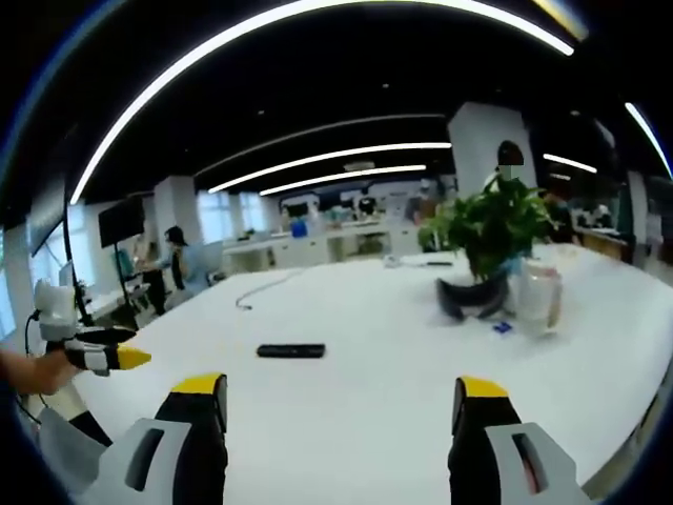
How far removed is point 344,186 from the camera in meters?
4.136

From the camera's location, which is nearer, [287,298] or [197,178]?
[287,298]

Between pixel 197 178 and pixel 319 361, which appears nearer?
pixel 319 361

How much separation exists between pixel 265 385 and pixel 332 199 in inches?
164.42

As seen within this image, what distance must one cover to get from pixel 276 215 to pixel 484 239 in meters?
4.454

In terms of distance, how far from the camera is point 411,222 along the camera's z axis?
9.264 feet

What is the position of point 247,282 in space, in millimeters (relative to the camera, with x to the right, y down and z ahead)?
(-472, 57, 1083)

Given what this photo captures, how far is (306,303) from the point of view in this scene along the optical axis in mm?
691

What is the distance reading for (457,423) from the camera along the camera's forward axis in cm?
6.7

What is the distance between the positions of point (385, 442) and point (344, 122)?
3.694 m

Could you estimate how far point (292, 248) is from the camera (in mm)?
2821

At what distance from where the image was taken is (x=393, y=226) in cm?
258.1

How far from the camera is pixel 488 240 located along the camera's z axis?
0.420 meters

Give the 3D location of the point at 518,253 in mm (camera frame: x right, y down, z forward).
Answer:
(392, -40, 367)

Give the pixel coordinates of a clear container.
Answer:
[534, 298]

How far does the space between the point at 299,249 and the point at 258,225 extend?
2112mm

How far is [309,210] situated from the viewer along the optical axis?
3.905m

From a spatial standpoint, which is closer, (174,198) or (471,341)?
(471,341)
